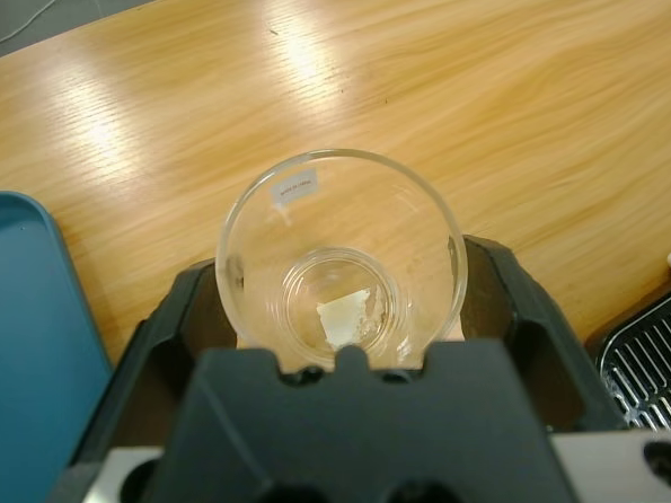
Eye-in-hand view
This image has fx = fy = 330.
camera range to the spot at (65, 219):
18 centimetres.
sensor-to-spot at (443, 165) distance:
20 centimetres.
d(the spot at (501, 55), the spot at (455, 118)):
6 centimetres.
